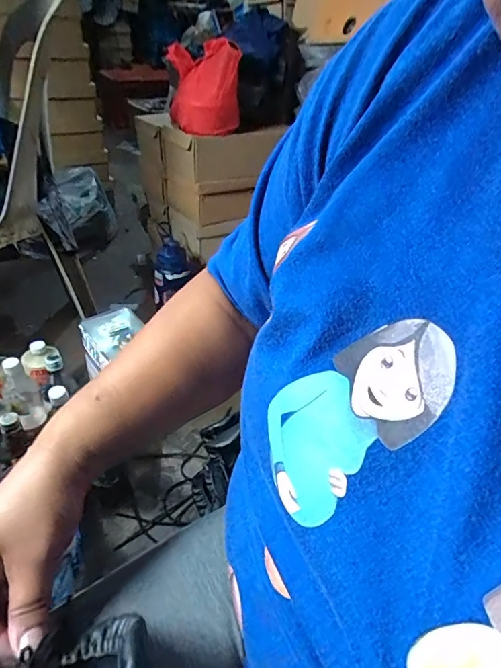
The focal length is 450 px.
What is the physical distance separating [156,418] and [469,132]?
25.9 centimetres

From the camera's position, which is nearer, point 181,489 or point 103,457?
point 103,457

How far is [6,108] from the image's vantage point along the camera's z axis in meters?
1.240

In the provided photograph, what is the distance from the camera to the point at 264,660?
0.205 metres

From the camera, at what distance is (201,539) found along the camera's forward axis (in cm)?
33.4

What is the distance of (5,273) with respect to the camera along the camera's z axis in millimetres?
1331

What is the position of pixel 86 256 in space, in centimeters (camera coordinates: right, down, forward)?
(-56.3, -26.6, 153.4)

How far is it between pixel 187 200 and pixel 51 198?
12.58 inches

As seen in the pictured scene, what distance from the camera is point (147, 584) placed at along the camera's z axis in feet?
1.006

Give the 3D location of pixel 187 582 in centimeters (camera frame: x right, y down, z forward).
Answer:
(-4.3, 16.9, 30.5)

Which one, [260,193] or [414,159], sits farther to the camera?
[260,193]

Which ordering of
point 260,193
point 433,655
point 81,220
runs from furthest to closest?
point 81,220 > point 260,193 > point 433,655

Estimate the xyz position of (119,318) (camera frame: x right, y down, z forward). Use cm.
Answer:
(-26.8, -3.1, 91.4)

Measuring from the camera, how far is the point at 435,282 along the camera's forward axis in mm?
167

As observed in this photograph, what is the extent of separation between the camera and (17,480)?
0.283 metres

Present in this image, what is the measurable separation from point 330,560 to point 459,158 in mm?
156

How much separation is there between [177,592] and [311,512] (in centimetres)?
18.2

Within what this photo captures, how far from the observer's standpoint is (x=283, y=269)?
201 mm

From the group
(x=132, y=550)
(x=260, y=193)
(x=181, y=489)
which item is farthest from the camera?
(x=181, y=489)

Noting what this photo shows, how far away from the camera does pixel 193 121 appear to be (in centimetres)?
99.1

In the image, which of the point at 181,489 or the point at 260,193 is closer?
the point at 260,193

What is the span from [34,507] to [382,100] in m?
0.286

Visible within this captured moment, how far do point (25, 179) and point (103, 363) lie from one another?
0.380 meters
